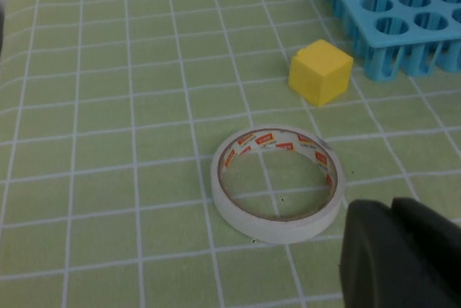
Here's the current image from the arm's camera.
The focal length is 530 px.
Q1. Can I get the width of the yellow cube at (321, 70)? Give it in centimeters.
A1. approximately 5.8 cm

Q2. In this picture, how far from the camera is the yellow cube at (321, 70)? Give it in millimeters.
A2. approximately 446 mm

